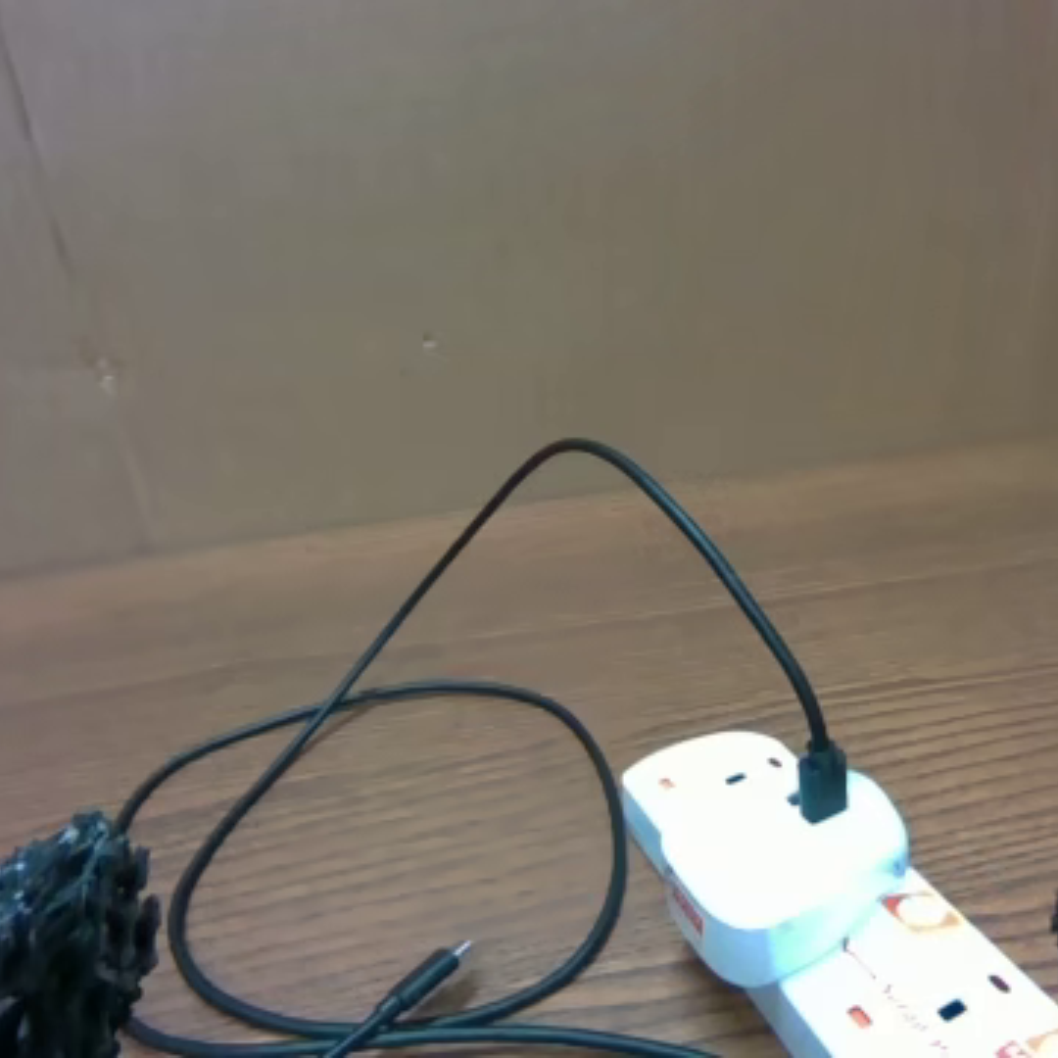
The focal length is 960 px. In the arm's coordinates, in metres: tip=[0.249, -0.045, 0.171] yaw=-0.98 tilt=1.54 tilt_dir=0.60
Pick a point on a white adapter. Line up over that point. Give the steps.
White adapter: at (774, 880)
Going straight down, the gripper lands: below the picture
Offset right in the picture ≈ 0.031 m
Offset up in the picture ≈ 0.124 m
Picture right, in the arm's axes = (cos(yaw), sin(yaw)) = (cos(-0.98), sin(-0.98)) = (0.557, -0.830)
Picture up, in the arm's axes = (-sin(yaw), cos(yaw)) = (0.830, 0.557)
Move = offset right · picture right + offset up · picture up = 0.031 · (0.557, -0.830) + 0.124 · (0.830, 0.557) = (0.120, 0.043) m
New position = tip + move = (0.249, -0.045) + (0.120, 0.043) = (0.369, -0.002) m
Length of the move = √(0.120² + 0.043²) = 0.127 m
Lined up before moving (within 0.02 m)? 0.127 ≥ 0.02, so no
